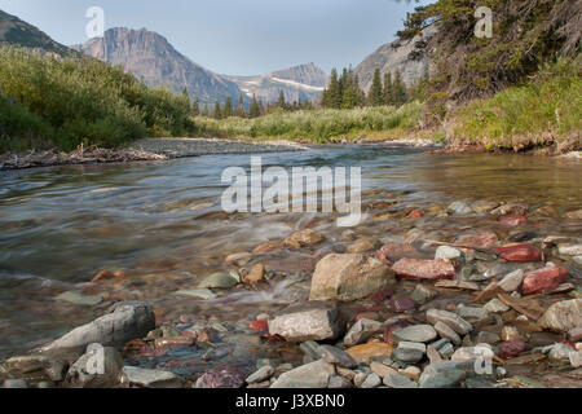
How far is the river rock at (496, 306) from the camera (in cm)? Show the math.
Edge pixels: (487, 301), (507, 311)
Actual span ~ 10.5 cm
Span in pixels = sqrt((507 - 487)**2 + (311 - 301)**2) = 22 px
Focal length ~ 380 px
Distance = focal length * actual span / span in pixels = 380 * 10.5 / 22 = 181.4 cm
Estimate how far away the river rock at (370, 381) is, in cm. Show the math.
Edge pixels: (361, 383), (381, 383)
Actual span ~ 7.3 cm
Span in pixels = 381 - 361 = 20 px
Distance = focal length * actual span / span in pixels = 380 * 7.3 / 20 = 138.7 cm
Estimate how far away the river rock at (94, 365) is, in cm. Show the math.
Edge pixels: (66, 372), (122, 372)
Actual span ~ 21.4 cm
Span in pixels = 122 - 66 = 56 px
Distance = focal length * actual span / span in pixels = 380 * 21.4 / 56 = 145.2 cm
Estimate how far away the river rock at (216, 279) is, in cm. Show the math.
Edge pixels: (199, 282), (238, 282)
Actual span ~ 25.0 cm
Span in pixels = 238 - 199 = 39 px
Distance = focal length * actual span / span in pixels = 380 * 25.0 / 39 = 243.6 cm
